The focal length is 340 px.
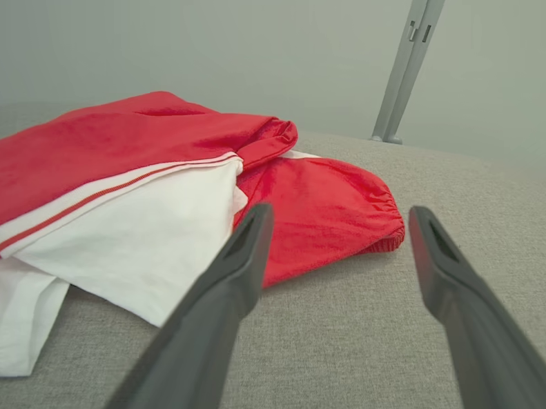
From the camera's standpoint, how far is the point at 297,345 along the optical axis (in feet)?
0.655

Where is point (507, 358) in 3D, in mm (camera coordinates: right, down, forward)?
(43, 29, 56)

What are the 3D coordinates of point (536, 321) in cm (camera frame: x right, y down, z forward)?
(19.6, 8.8, 22.2)

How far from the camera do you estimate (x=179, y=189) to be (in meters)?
0.230

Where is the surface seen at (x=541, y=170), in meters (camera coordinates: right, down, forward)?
(0.418, -0.053, 0.461)

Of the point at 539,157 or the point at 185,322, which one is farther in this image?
the point at 539,157

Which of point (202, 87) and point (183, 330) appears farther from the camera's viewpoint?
point (202, 87)

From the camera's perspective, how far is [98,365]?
0.186 metres

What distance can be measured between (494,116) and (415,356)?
29.40 inches

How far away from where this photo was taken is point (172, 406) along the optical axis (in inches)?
2.34

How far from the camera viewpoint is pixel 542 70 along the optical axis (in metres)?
0.650

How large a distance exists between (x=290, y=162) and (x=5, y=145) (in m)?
0.199

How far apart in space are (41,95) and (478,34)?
87.3cm

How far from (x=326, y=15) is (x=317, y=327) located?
578 millimetres

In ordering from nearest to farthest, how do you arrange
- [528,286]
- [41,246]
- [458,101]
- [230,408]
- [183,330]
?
[183,330], [230,408], [41,246], [528,286], [458,101]

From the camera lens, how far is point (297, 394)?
18.1 centimetres

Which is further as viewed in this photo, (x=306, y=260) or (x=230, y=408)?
(x=306, y=260)

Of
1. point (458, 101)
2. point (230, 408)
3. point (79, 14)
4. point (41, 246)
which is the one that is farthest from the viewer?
point (458, 101)

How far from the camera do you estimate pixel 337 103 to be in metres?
0.699

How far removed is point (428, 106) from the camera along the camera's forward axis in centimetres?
71.0

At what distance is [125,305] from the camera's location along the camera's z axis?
20.0 centimetres

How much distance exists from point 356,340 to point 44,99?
0.759m

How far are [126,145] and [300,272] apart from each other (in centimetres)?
15.5
